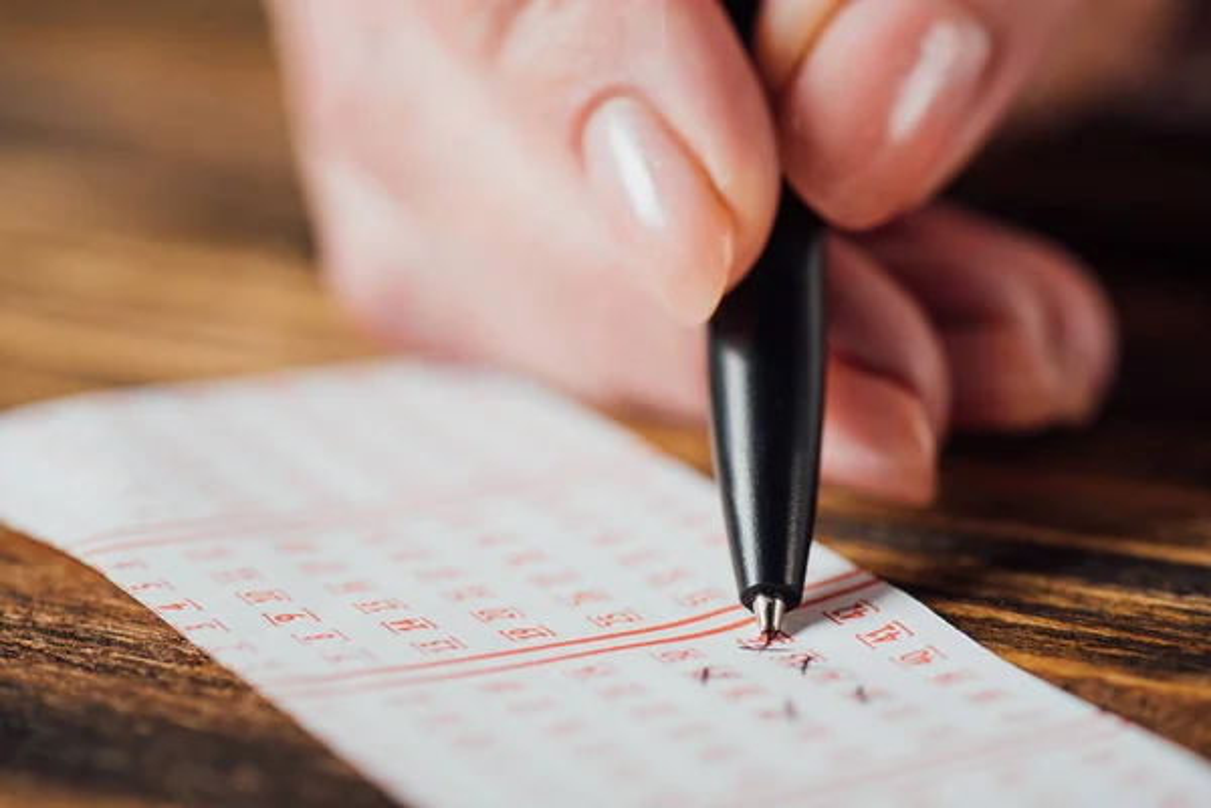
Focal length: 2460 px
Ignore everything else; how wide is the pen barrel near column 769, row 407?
0.9 cm.
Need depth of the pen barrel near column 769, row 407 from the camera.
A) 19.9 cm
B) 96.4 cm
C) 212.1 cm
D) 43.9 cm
A
